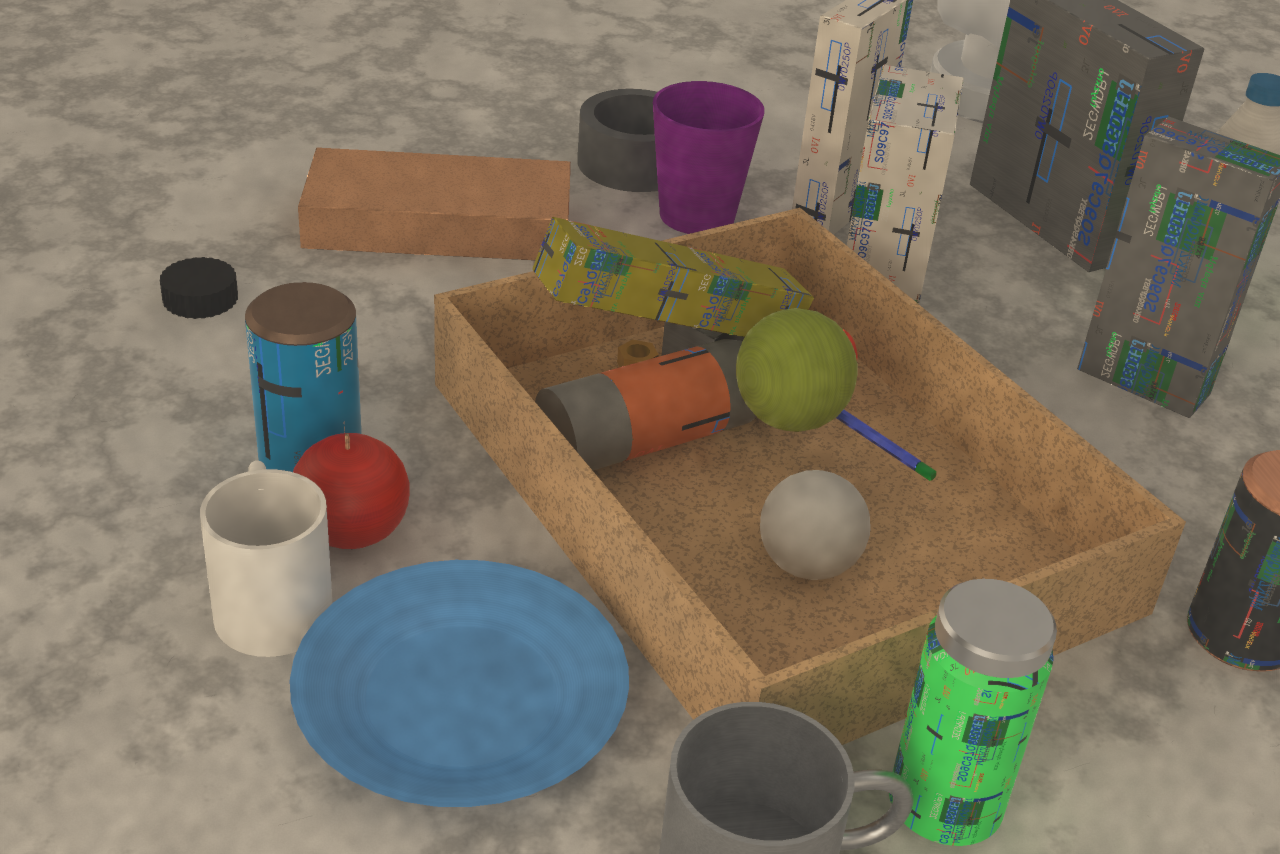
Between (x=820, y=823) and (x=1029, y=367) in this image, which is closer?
(x=820, y=823)

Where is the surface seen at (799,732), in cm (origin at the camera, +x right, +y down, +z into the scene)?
(7.9, 15.2, 79.2)

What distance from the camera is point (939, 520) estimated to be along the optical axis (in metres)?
1.030

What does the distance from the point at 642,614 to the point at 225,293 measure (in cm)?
44.5

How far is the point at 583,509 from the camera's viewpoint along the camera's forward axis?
37.05 inches

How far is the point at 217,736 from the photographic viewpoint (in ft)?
2.786

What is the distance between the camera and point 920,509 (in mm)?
1038

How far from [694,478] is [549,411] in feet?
0.349

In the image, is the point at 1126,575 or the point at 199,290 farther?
the point at 199,290

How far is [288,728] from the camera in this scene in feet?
2.811

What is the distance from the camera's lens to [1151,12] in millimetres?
1760

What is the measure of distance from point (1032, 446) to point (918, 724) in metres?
0.293

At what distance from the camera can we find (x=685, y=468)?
3.460 feet

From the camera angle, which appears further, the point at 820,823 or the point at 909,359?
the point at 909,359

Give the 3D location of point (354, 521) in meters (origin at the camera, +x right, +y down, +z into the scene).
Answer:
(-0.168, 0.056, 0.935)

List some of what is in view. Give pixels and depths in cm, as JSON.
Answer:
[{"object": "cap", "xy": [199, 287], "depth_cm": 115.6}]

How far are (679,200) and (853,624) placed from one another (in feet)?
1.517

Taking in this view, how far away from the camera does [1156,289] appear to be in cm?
111.5
